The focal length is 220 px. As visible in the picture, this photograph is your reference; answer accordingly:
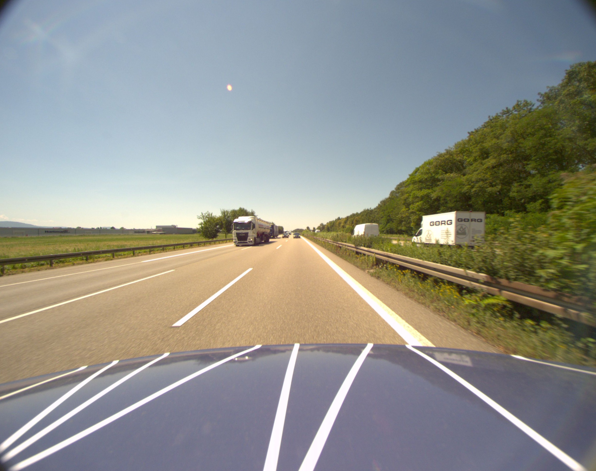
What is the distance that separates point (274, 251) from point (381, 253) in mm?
11404

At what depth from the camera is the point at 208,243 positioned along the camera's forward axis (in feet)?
120

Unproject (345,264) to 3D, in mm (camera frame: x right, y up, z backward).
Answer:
(2301, -1422, -10609)

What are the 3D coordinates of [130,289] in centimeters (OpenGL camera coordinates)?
(-536, -173, -689)

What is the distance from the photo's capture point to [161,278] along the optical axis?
27.8 ft

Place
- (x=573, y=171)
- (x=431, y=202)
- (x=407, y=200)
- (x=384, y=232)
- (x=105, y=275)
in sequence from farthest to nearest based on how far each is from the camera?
(x=407, y=200)
(x=431, y=202)
(x=573, y=171)
(x=384, y=232)
(x=105, y=275)

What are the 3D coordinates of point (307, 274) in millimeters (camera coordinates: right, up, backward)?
(365, -1527, -8452)

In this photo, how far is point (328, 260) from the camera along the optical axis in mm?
12211

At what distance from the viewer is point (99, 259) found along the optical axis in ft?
54.3

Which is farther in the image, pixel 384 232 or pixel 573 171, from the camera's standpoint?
pixel 573 171

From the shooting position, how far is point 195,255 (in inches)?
688

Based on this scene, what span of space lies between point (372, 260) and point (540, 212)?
96.7ft

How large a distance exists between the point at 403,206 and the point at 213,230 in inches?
1959

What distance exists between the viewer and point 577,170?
25496 mm

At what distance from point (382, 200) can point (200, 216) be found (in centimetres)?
5894

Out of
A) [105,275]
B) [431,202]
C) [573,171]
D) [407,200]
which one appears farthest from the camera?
[407,200]

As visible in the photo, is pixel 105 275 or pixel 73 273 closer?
pixel 105 275

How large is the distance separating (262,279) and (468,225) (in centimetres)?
1524

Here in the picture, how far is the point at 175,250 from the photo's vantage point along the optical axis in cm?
2271

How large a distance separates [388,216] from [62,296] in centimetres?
7388

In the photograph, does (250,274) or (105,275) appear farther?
(105,275)

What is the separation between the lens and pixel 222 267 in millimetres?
10827

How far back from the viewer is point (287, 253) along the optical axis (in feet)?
54.2
